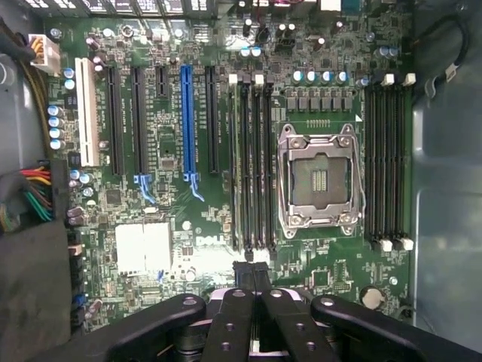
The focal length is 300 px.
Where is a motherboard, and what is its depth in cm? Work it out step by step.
Pixel: (243, 136)
Endpoints: (70, 171), (409, 153)
Size in the image = sqrt((409 - 70)^2 + (171 - 153)^2) = 339 px
Real size: about 30.3 cm
Distance = focal length * real size / size in the image = 300 * 30.3 / 339 = 26.8 cm
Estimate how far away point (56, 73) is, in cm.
24.2
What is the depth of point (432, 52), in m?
0.248
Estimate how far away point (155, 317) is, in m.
0.090
